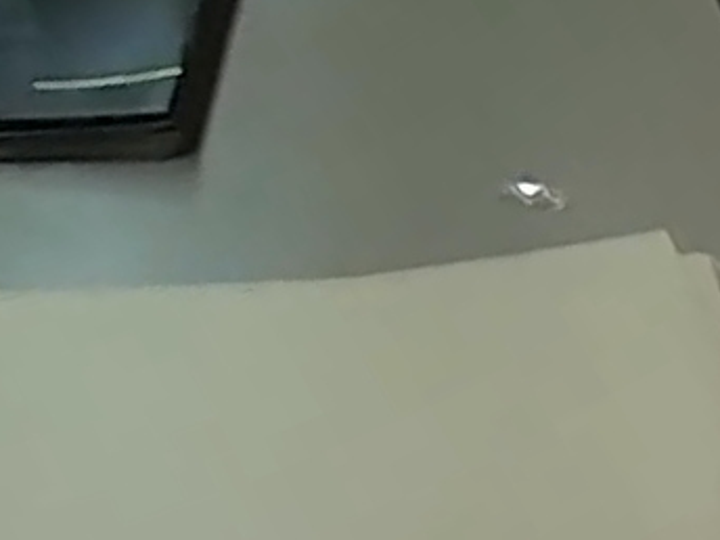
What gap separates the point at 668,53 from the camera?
1.231m

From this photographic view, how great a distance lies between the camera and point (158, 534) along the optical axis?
53.4 centimetres

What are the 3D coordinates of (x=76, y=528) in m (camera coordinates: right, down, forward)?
(-0.113, 0.103, 0.530)

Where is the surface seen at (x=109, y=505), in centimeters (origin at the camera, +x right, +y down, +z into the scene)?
(-10.0, 9.4, 52.8)

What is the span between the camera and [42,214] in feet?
2.241

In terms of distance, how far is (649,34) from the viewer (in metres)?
1.202

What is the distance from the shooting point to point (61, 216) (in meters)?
0.684

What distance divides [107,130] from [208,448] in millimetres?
210

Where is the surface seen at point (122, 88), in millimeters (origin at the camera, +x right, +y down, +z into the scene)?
(-120, -91, 675)

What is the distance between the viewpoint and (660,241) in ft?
1.844

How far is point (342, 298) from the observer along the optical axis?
21.18 inches

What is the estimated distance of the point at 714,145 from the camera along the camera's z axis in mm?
1320

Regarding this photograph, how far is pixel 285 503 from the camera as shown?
53.8 centimetres
